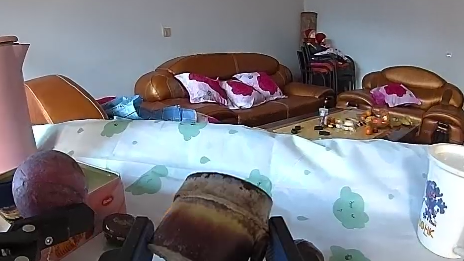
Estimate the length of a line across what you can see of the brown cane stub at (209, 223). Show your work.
Actual span ≈ 3.7 cm
Edge pixels: (172, 203), (261, 253)
Apparent span = √((261 - 172)² + (253 - 203)²) = 102 px
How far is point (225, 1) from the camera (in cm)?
332.7
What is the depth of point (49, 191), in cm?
15.4
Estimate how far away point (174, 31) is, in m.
3.00
